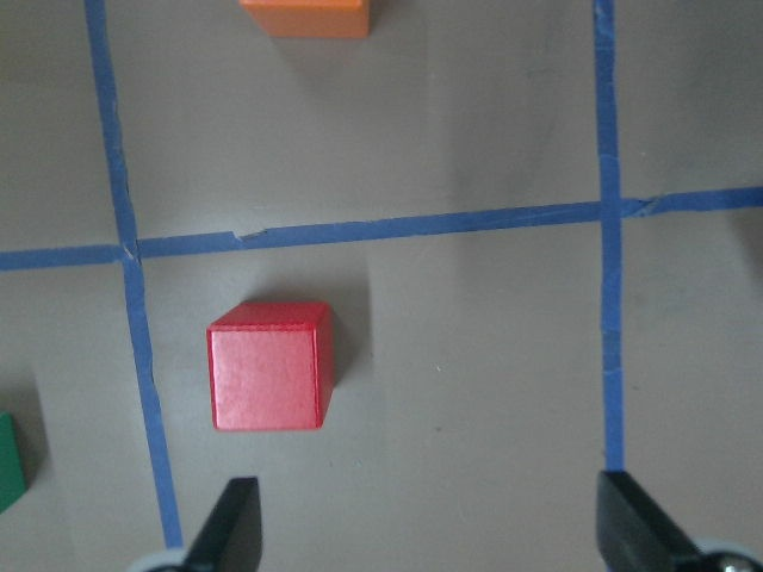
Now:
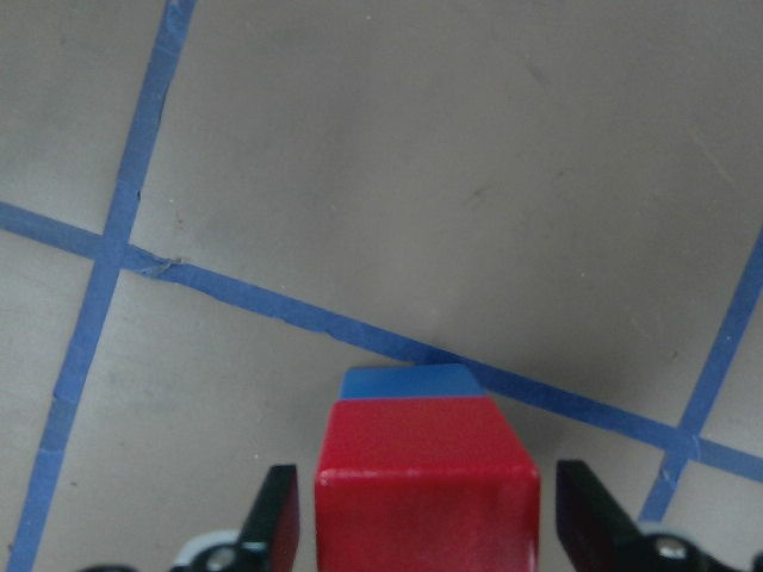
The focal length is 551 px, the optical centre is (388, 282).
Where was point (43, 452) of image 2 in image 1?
[606, 373]
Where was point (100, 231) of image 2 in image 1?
[598, 198]
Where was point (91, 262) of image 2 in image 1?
[599, 223]
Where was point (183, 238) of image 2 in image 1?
[659, 178]
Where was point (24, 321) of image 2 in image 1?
[564, 285]
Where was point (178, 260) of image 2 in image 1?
[662, 194]
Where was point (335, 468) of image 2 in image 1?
out of view
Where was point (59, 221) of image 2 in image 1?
[567, 203]
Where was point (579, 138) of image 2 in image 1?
out of view
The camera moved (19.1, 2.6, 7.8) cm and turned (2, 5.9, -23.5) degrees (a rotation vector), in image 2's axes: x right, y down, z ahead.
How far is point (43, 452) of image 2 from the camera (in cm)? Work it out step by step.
Match in image 1: (606, 373)
Lens distortion: small
Without the rotation = (606, 373) rotated by (-2, -5.9, 23.5) degrees = (490, 456)
Shift in x = 490 - 43 = 447 px
Pixels from centre = 490 - 388 = 102 px
Depth = (focal length * move right - pixels from centre * move ahead) / shift = (551 * 19.1 - 102 * 7.8) / 447 = (10524.1 - 795.6) / 447 = 9728.5 / 447 = 21.8 cm
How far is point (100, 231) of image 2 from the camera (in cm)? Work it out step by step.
Match in image 1: (598, 198)
Lens distortion: small
Without the rotation = (598, 198) rotated by (-2, -5.9, 23.5) degrees = (548, 296)
Shift in x = 548 - 100 = 448 px
Pixels from centre = 548 - 388 = 160 px
Depth = (focal length * move right - pixels from centre * move ahead) / shift = (551 * 19.1 - 160 * 7.8) / 448 = (10524.1 - 1248) / 448 = 9276.1 / 448 = 20.7 cm
